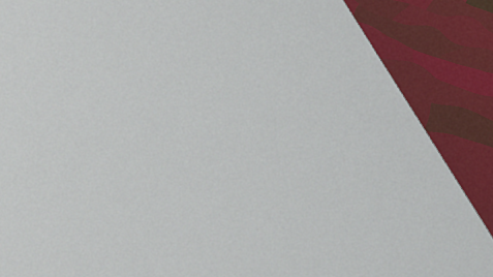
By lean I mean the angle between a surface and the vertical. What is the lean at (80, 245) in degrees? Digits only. 90
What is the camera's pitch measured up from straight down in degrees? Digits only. 38
